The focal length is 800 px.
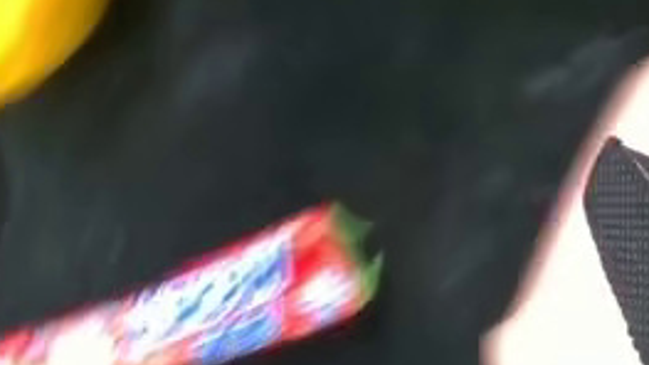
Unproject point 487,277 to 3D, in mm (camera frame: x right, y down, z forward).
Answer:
(43, 25, 219)

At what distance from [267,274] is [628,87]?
0.10 meters

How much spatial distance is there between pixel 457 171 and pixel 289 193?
0.152 ft

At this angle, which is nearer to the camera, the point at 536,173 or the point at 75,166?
the point at 536,173

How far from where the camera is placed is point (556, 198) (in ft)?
0.71

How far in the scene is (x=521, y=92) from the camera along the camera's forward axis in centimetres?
21.6

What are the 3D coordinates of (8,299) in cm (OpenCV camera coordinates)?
(-10.1, 3.7, 24.5)

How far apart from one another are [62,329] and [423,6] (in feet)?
0.45

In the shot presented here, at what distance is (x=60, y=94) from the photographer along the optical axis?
240 millimetres

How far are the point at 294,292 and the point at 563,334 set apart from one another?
6.8 centimetres

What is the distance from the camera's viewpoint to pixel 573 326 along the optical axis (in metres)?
0.19

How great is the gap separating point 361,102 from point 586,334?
83mm

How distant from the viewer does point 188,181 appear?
23.3 cm

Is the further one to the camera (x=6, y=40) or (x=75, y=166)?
(x=75, y=166)

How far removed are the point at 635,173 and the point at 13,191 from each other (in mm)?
190

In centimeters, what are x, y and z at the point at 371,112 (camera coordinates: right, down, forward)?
(1.2, -1.9, 22.3)

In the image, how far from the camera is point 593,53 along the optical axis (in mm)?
213

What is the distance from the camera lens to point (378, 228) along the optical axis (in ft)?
0.73

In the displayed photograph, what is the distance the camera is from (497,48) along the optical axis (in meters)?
0.22

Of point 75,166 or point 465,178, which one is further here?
point 75,166

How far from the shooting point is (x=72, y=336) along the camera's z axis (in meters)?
0.23
